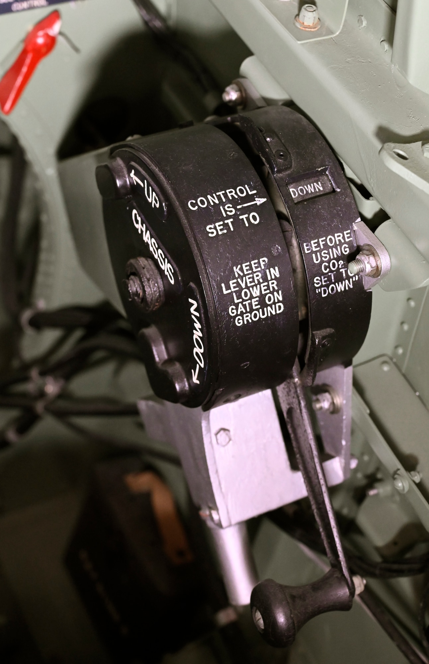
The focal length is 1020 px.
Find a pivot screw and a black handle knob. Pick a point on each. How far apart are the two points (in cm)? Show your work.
Pivot screw: pixel (144, 284), depth ≈ 49.2 cm
Black handle knob: pixel (297, 605), depth ≈ 48.7 cm
Offset in the image plane ≈ 17.0 cm
Depth offset = 49.2 - 48.7 = 0.5 cm
Total distance = √(offset in the image plane² + depth offset²) = √(17.0² + 0.5²) = 17.0 cm
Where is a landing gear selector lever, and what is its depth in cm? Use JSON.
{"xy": [247, 313], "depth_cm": 46.4}
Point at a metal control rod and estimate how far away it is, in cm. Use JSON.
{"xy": [336, 581], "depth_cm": 49.8}
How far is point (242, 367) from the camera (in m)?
0.478
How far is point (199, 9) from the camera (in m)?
0.624
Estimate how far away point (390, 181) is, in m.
0.443
